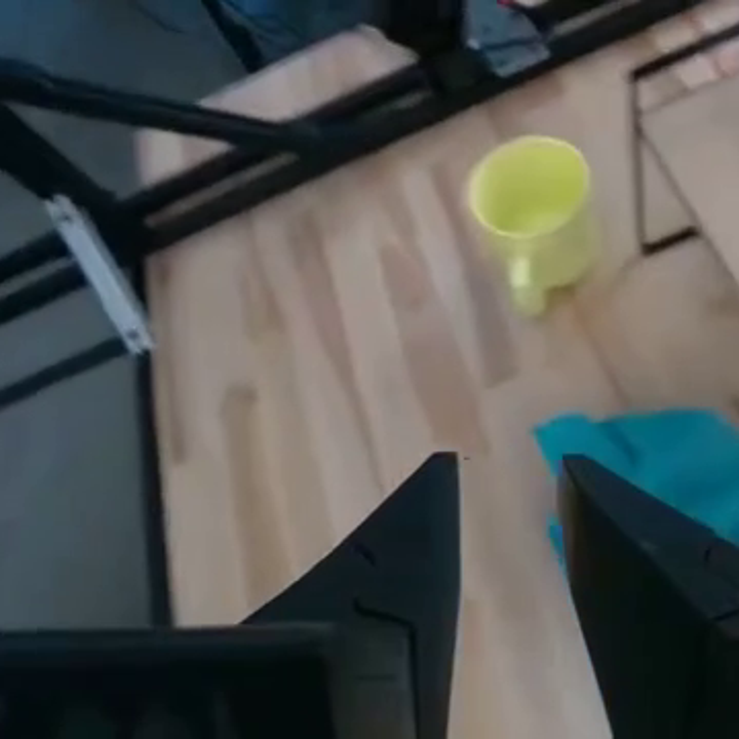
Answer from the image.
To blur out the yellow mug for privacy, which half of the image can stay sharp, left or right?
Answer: Left
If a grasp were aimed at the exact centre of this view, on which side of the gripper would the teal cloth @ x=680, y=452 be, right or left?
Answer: Right
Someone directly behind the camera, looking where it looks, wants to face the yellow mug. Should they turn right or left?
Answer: Right
